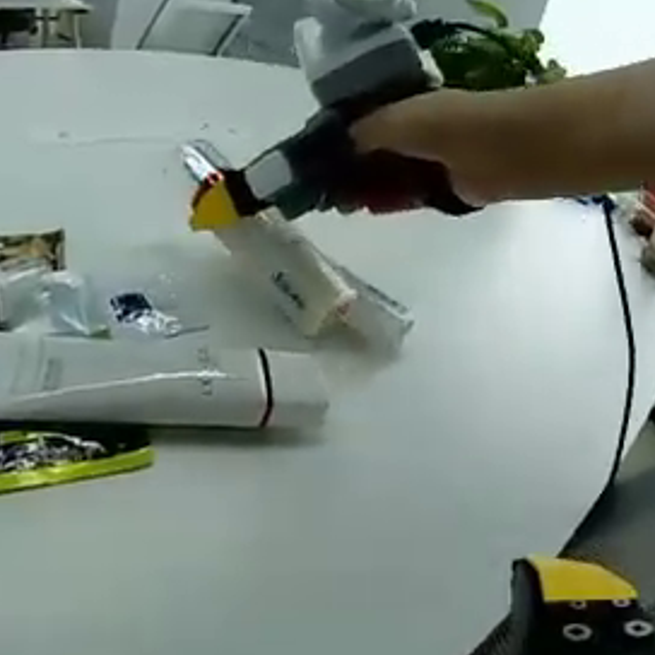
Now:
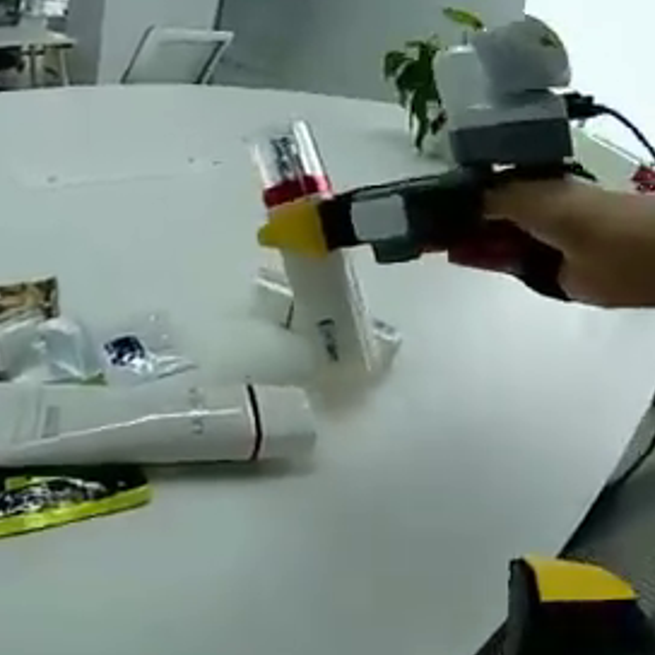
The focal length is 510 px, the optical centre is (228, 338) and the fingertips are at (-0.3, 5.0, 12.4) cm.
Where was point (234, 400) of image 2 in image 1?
[245, 364]
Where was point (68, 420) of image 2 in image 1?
[70, 374]
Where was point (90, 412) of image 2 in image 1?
[93, 368]
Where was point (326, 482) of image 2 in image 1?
[333, 453]
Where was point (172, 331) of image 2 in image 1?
[180, 290]
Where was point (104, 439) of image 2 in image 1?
[107, 396]
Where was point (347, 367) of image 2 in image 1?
[358, 337]
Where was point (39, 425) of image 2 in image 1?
[39, 377]
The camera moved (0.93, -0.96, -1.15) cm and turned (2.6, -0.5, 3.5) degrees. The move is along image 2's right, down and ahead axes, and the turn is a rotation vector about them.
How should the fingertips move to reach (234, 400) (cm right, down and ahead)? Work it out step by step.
Same point in image 1: (245, 364)
Lens distortion: small
Corrected for the turn = (245, 364) rotated by (-2.6, 0.5, -3.5) degrees = (252, 386)
Shift in x = 252 − 234 = 18 px
Pixels from centre = 252 − 228 = 24 px
Depth = (focal length × move right − pixels from centre × move ahead) / shift = (510 × 0.93 − 24 × (-1.15)) / 18 = (474.3 − (-27.6)) / 18 = 501.9 / 18 = 27.9 cm
Right of the camera = (x − centre x) × depth / focal length = (234 − 228) × 27.9 / 510 = 0.3 cm
Down from the camera = (y − centre y) × depth / focal length = (400 − 338) × 27.9 / 510 = 3.4 cm
Offset = (right, down, depth) − fingertips = (0.3, 3.4, 27.9) − (-0.3, 5.0, 12.4) = (0.6, -1.6, 15.5) cm
If I closed now, would that point be between the fingertips? no
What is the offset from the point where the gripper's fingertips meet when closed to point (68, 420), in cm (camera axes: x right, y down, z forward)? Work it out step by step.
Same point in image 1: (70, 374)
Lens distortion: too large to triangulate
Estimated depth ≈ 25.9 cm
Right of the camera ≈ -8.5 cm
Down from the camera ≈ 4.3 cm
Offset = (right, down, depth) − fingertips = (-8.5, 4.3, 25.9) − (-0.3, 5.0, 12.4) = (-8.2, -0.7, 13.5) cm
If I closed now, would that point be between the fingertips? no
